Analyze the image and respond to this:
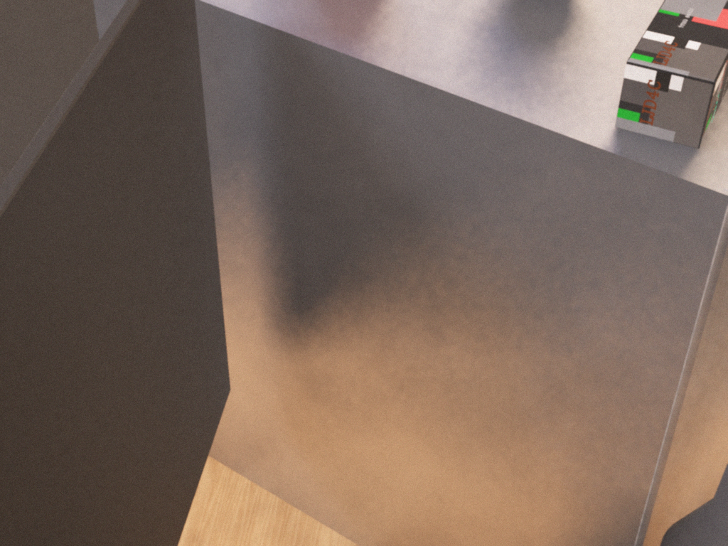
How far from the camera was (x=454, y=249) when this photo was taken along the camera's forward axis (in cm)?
70.4

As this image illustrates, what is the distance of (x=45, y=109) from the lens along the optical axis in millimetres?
3156

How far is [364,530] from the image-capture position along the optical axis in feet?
3.108

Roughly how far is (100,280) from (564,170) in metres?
0.253

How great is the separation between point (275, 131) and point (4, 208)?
312 millimetres

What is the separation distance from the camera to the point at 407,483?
0.872m

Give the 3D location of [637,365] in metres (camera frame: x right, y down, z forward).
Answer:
(0.160, 0.054, 0.666)

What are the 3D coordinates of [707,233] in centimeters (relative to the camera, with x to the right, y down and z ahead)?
(17.7, -2.0, 58.7)

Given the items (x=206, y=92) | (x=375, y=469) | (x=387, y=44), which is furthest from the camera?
(x=375, y=469)

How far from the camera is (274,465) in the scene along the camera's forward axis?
978mm

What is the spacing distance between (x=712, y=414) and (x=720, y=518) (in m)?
0.107

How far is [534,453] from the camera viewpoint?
2.505 feet

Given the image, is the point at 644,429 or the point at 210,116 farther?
the point at 210,116

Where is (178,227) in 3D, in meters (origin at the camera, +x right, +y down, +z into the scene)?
(-0.114, -0.028, 0.700)

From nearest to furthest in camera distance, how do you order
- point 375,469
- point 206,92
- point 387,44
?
1. point 387,44
2. point 206,92
3. point 375,469

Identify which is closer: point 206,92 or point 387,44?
point 387,44

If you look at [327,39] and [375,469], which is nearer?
[327,39]

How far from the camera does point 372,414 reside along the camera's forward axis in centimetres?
85.0

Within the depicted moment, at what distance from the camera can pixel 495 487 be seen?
809mm

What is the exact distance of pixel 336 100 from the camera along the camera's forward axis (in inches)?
27.36

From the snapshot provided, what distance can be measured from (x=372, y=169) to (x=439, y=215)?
0.051m

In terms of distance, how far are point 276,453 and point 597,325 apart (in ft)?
1.258

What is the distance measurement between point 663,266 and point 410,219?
0.167 meters
